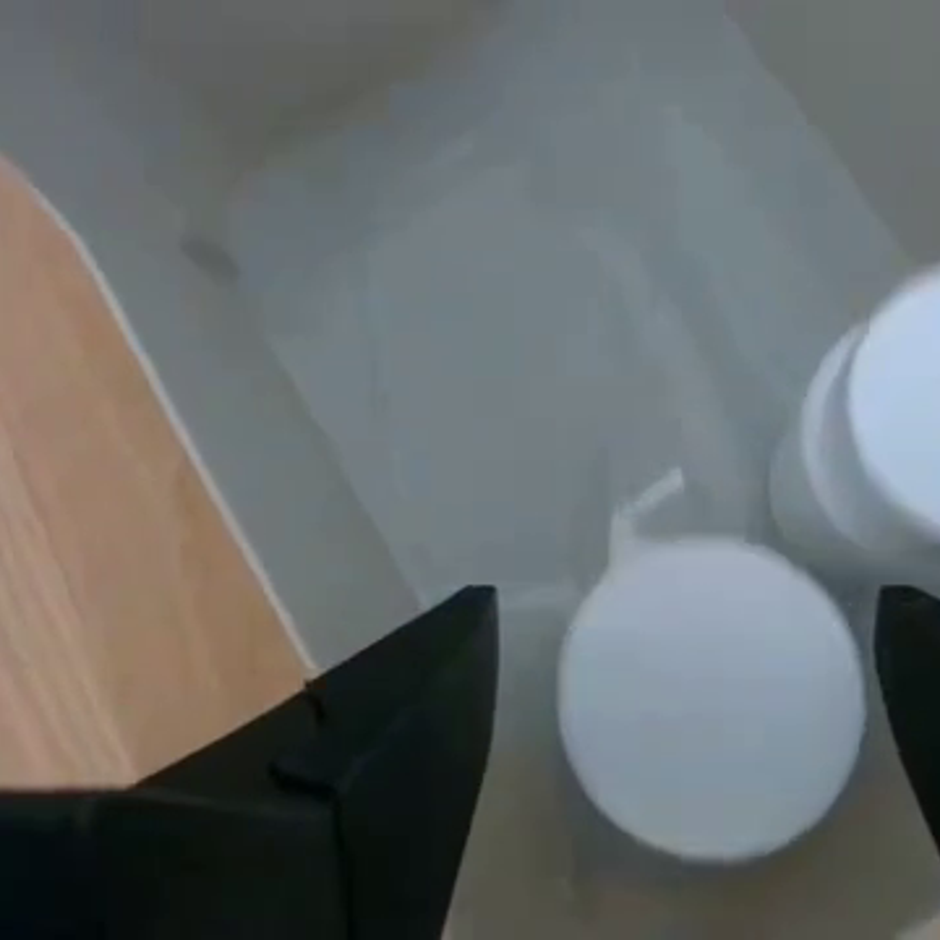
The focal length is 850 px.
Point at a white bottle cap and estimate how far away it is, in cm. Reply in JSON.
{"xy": [711, 680], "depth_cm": 9.5}
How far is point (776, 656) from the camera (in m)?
0.094
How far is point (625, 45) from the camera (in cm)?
19.0
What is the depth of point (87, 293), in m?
0.187
